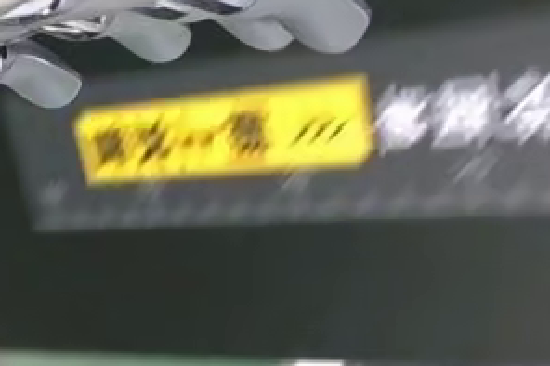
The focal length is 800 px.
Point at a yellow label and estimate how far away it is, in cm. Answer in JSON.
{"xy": [225, 130], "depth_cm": 23.7}
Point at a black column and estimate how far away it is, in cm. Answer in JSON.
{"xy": [530, 142], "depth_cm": 20.0}
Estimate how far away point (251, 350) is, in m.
0.26
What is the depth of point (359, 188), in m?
0.23
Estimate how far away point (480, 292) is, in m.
0.22
